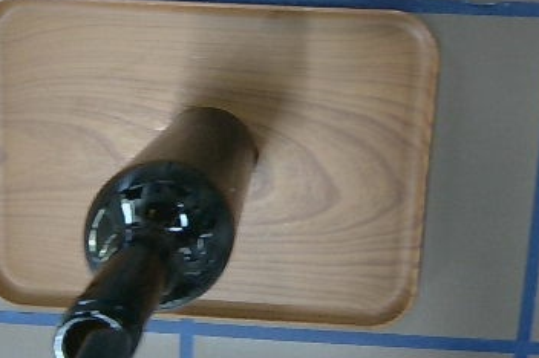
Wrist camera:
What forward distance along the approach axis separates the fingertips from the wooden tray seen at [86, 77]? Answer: Approximately 335 mm
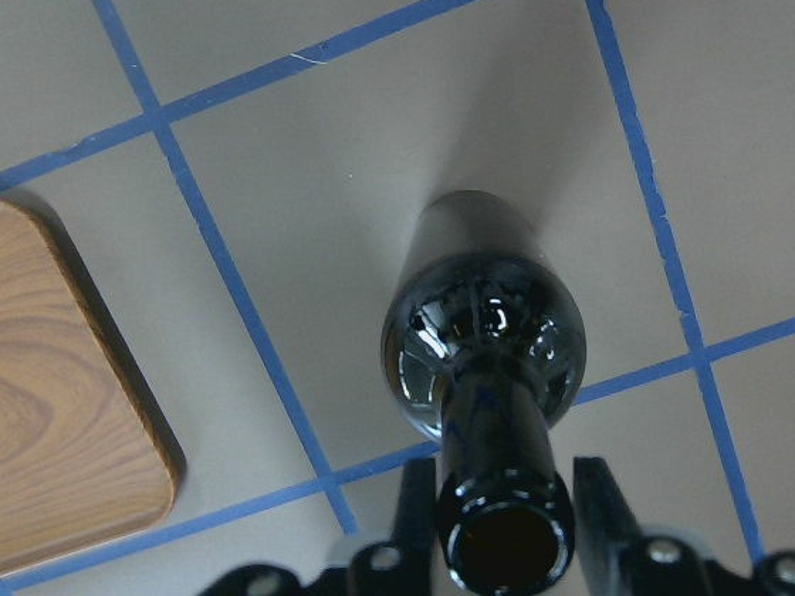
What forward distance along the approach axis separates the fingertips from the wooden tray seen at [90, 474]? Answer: Approximately 244 mm
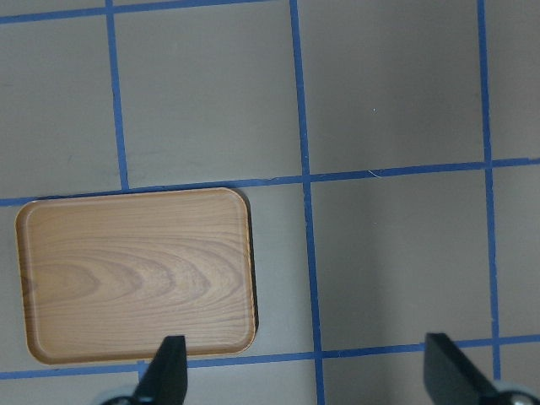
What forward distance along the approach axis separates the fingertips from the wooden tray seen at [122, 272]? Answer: Approximately 362 mm
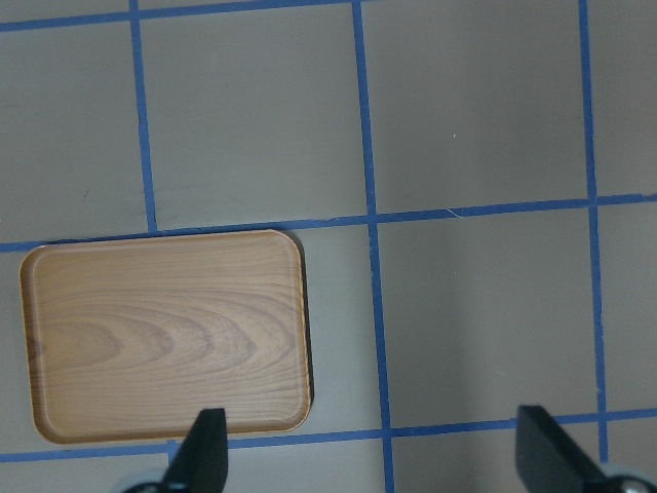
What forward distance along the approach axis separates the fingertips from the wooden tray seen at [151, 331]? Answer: Approximately 364 mm
